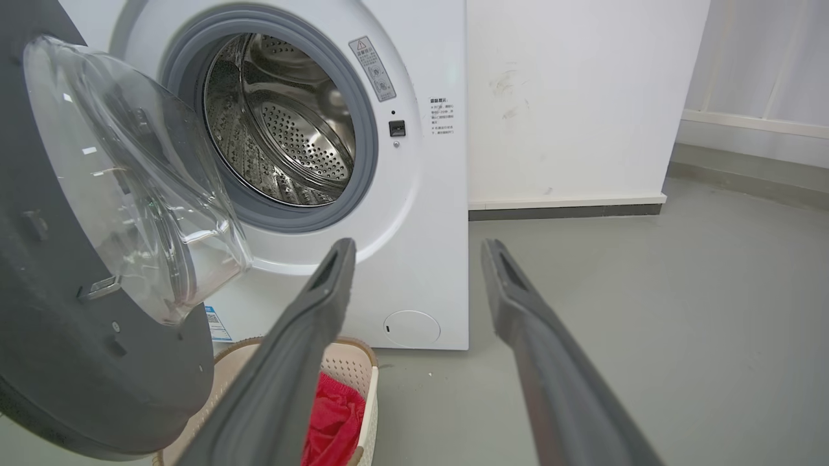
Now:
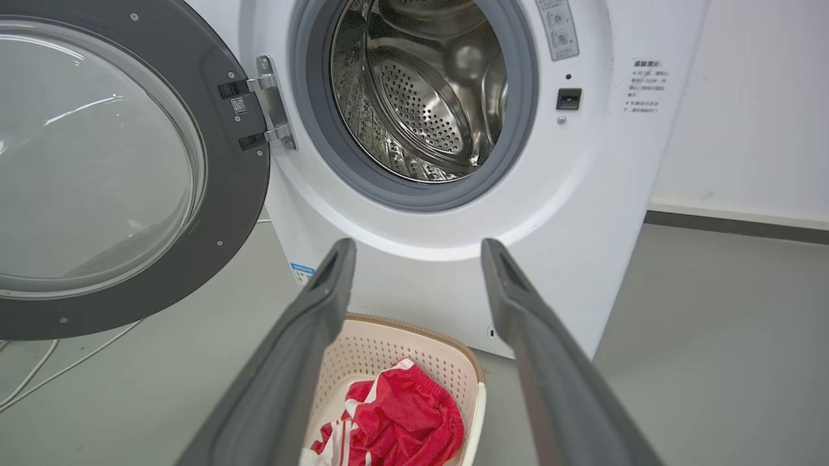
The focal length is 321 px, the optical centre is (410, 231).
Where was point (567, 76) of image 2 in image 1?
[392, 112]
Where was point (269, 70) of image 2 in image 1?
[141, 119]
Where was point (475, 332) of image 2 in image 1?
[373, 332]
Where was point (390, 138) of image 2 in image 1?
[279, 172]
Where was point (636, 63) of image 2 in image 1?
[431, 101]
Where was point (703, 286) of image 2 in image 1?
[555, 262]
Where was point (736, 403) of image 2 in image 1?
[583, 344]
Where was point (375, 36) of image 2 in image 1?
[251, 82]
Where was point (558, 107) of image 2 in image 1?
[392, 135]
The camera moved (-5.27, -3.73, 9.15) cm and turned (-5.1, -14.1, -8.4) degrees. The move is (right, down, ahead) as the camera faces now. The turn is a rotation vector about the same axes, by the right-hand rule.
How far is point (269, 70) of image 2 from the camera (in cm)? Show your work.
In image 1: (141, 119)
Lens distortion: small
With the camera's turn undone = (141, 119) rotated by (5.1, 14.1, 8.4) degrees = (265, 76)
Shift in y = 76 − 70 = 6 px, too small to triangulate
Depth ≈ 46.4 cm
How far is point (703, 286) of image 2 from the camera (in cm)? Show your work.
In image 1: (555, 262)
Lens distortion: too large to triangulate
Depth ≈ 70.2 cm
